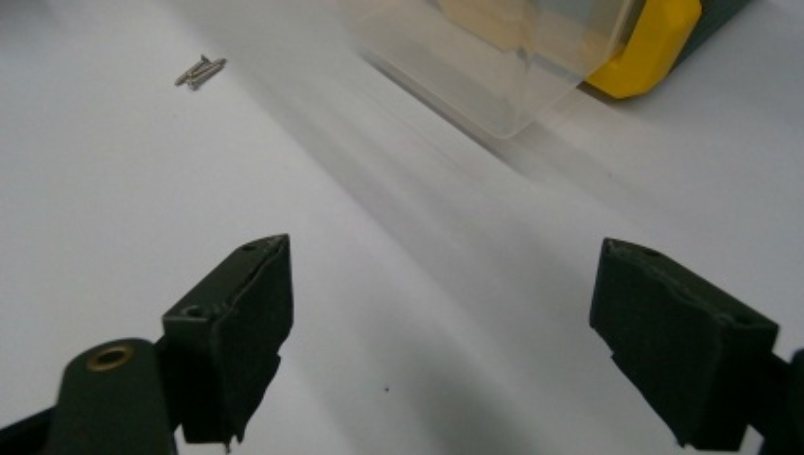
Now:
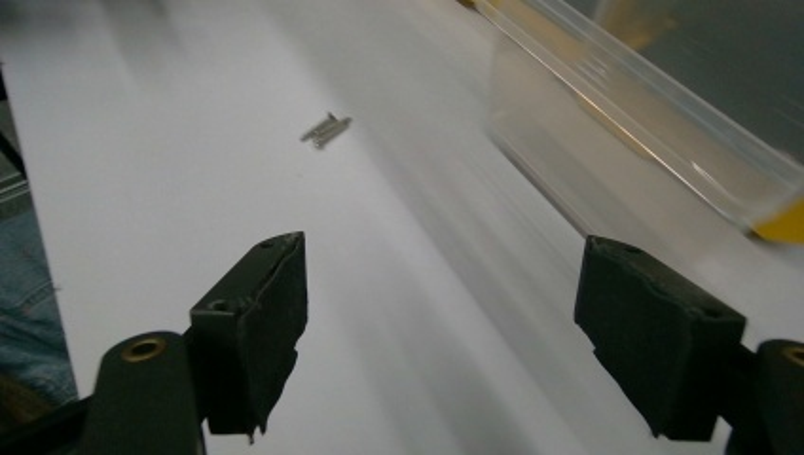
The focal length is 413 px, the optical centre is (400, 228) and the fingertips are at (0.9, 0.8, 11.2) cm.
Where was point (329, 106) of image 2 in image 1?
[203, 51]
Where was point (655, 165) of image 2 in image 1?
[516, 55]
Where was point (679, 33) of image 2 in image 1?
out of view
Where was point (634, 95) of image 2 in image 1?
out of view
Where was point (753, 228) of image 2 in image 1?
[595, 85]
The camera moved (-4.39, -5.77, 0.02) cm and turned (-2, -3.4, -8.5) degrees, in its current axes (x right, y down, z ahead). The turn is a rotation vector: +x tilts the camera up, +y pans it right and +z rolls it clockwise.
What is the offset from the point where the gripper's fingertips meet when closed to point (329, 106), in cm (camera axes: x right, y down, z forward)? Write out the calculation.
Match in image 1: (203, 51)
Lens distortion: small
With the camera's turn undone = (203, 51) rotated by (2, 3.4, 8.5) degrees = (258, 13)
Parallax in y = 13 - 106 = -93 px
Pixels from centre = 13 - 228 = -215 px
Depth = (focal length * move down - pixels from centre * move ahead) / parallax = (413 * (-5.77) - (-215) * 0.02) / (-93) = (-2383.01 - (-4.3)) / (-93) = -2378.71 / (-93) = 25.6 cm
Right of the camera = (x - centre x) * depth / focal length = (329 - 400) * 25.6 / 413 = -4.4 cm
Down from the camera = (y - centre y) * depth / focal length = (106 - 228) * 25.6 / 413 = -7.6 cm
From the fingertips = (right, down, depth) - fingertips = (-4.4, -7.6, 25.6) - (0.9, 0.8, 11.2) = (-5.3, -8.4, 14.4) cm
If I closed now, would that point be between the fingertips? no
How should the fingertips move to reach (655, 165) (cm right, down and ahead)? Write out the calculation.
Match in image 1: (516, 55)
Lens distortion: small
With the camera's turn undone = (516, 55) rotated by (2, 3.4, 8.5) degrees = (571, 56)
Parallax in y = 56 - 165 = -109 px
Pixels from centre = 56 - 228 = -172 px
Depth = (focal length * move down - pixels from centre * move ahead) / parallax = (413 * (-5.77) - (-172) * 0.02) / (-109) = (-2383.01 - (-3.44)) / (-109) = -2379.57 / (-109) = 21.8 cm
Right of the camera: about 13.6 cm
Down from the camera: about -3.4 cm
From the fingertips = (right, down, depth) - fingertips = (13.6, -3.4, 21.8) - (0.9, 0.8, 11.2) = (12.7, -4.2, 10.6) cm
If I closed now, would that point be between the fingertips? no
